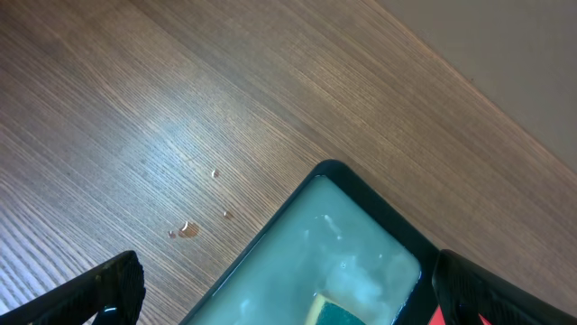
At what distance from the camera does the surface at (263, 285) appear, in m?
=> 0.298
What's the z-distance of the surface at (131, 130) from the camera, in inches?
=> 12.4
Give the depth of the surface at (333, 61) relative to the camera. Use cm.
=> 40.0
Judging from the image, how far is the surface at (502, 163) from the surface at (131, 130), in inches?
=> 19.2
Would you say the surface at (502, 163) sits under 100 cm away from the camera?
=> Yes.
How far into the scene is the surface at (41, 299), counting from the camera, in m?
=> 0.065
